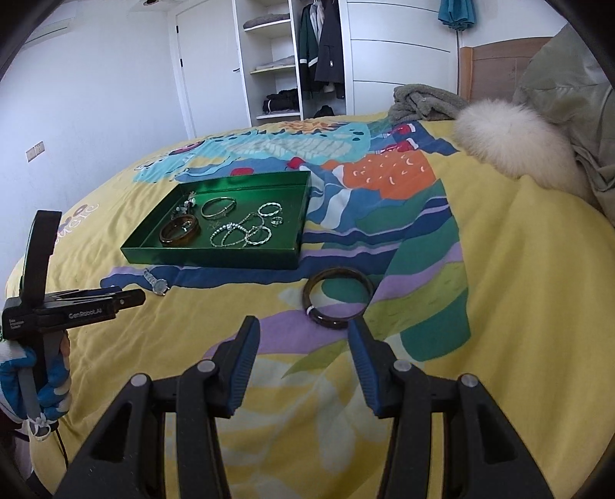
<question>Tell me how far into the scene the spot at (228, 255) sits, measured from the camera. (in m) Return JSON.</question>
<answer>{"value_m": 0.283}</answer>
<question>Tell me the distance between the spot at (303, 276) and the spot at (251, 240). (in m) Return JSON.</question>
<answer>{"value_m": 0.109}</answer>
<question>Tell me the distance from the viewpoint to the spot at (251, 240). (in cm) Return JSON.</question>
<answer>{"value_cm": 33.2}</answer>
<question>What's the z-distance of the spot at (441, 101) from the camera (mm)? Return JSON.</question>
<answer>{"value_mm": 525}</answer>
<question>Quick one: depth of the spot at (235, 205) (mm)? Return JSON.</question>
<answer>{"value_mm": 413}</answer>
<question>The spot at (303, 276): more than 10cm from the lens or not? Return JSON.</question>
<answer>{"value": true}</answer>
